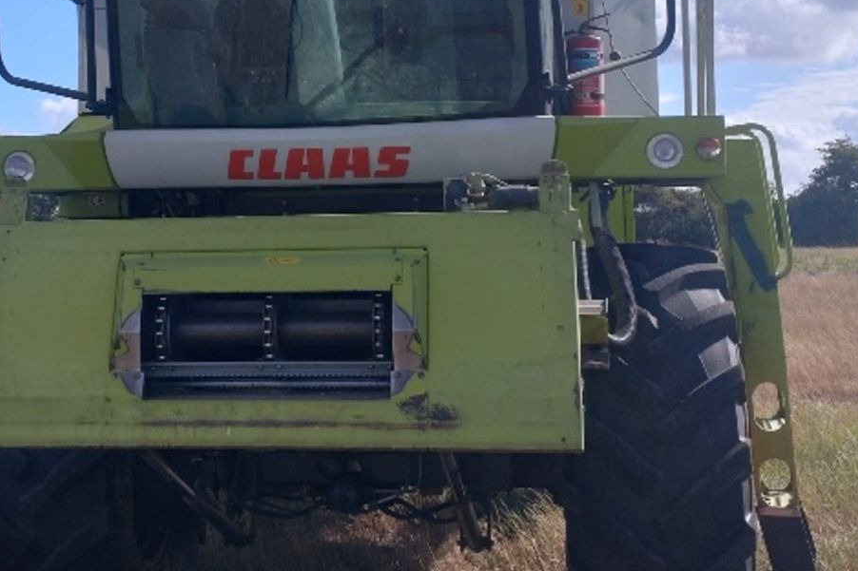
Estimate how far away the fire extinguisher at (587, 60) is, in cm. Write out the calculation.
Opposite edges: (586, 24), (586, 116)
Physical span ≈ 31.1 cm
Span in pixels = 116 − 24 = 92 px
Focal length ≈ 1380 px
Distance = focal length × physical span / span in pixels = 1380 × 31.1 / 92 = 466.5 cm
